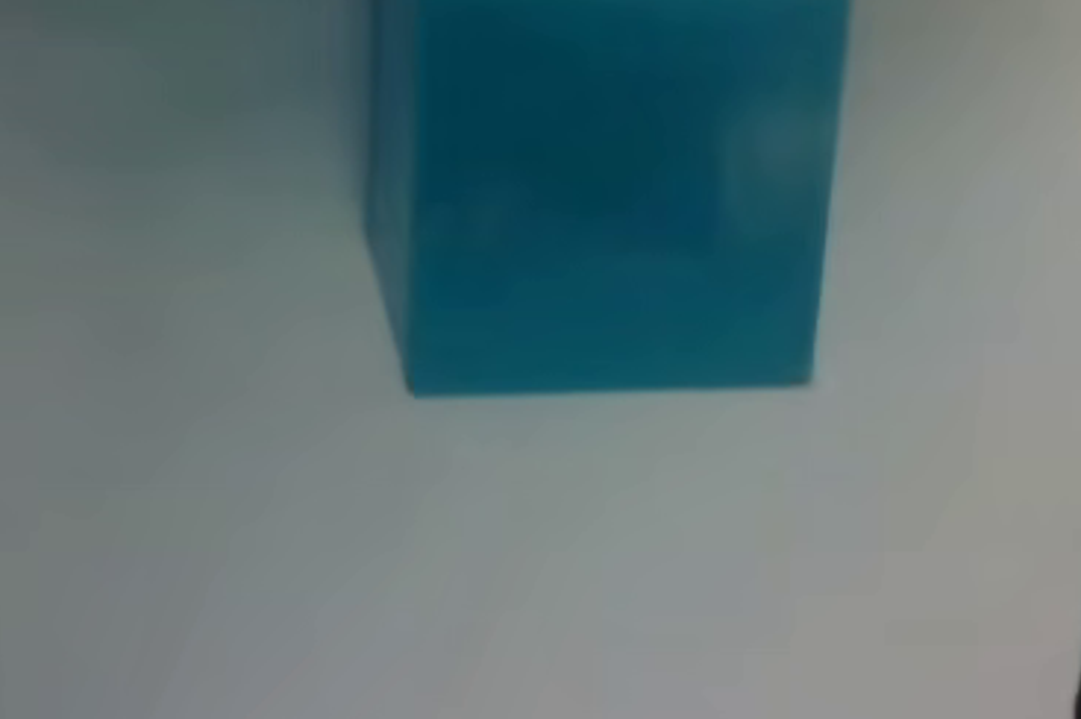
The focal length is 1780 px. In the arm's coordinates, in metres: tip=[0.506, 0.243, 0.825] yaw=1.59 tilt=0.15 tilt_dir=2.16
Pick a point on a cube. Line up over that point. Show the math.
Cube: pixel (609, 145)
Going straight down, the gripper lands at: (408, 324)
Gap right in the picture ≈ 0.019 m
Gap up in the picture ≈ 0.016 m
Picture right, in the arm's axes = (cos(yaw), sin(yaw)) = (cos(1.59), sin(1.59)) = (-0.019, 1.000)
Picture up, in the arm's axes = (-sin(yaw), cos(yaw)) = (-1.000, -0.019)
Move = gap right × picture right + gap up × picture up = 0.019 × (-0.019, 1.000) + 0.016 × (-1.000, -0.019) = (-0.016, 0.019) m
Goal = tip + move = (0.506, 0.243) + (-0.016, 0.019) = (0.490, 0.262) m
Length of the move = √((-0.016)² + 0.019²) = 0.025 m
Lined up to begin with (within 0.02 m)? 0.025 ≥ 0.02, so no
